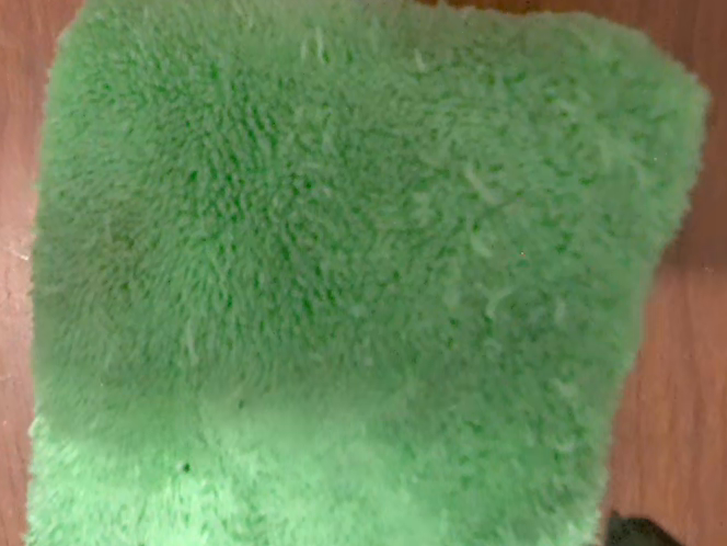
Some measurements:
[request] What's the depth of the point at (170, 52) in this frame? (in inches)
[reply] 3.6 inches
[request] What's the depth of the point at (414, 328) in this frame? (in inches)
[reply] 4.0 inches
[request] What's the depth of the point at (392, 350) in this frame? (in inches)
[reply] 4.1 inches
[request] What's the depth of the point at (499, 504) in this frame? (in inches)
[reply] 4.3 inches
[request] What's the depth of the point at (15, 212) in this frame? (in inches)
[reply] 5.5 inches
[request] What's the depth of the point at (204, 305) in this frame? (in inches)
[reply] 4.0 inches
